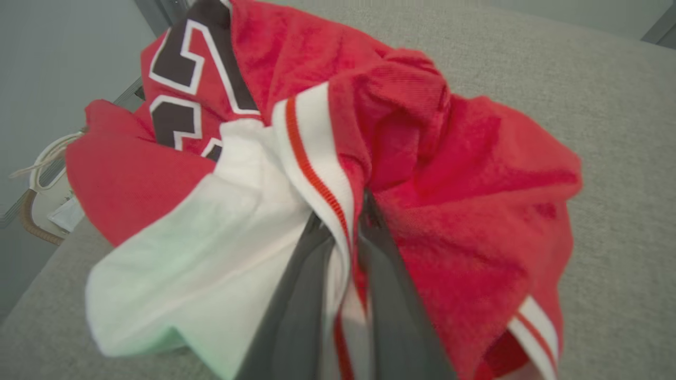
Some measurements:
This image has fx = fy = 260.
Please tell me the depth of the point at 600,110 as seen from the camera.
(A) 38mm
(B) 307mm
(C) 153mm
(D) 76mm
Answer: C
Please tell me the depth of the point at 173,123 as seen from the camera.
(A) 275mm
(B) 137mm
Answer: B
Please tell me the depth of the point at 504,33 as seen from the camera.
(A) 362mm
(B) 210mm
Answer: B
Please tell me the depth of the point at 564,138 as seen from the camera.
(A) 274mm
(B) 142mm
Answer: B
Please tell me the depth of the point at 253,35 as seen from the camera.
(A) 71mm
(B) 137mm
(C) 267mm
(D) 36mm
Answer: B
Please tell me the depth of the point at 579,330 as seen from the camera.
(A) 16mm
(B) 93mm
(C) 29mm
(D) 52mm
Answer: B
distance from camera to the point at 623,257?
(A) 105mm
(B) 54mm
(C) 28mm
(D) 205mm
Answer: A
Between the point at 504,33 and the point at 579,330, what's the distance?
(A) 1085mm
(B) 374mm
(C) 637mm
(D) 220mm
Answer: D
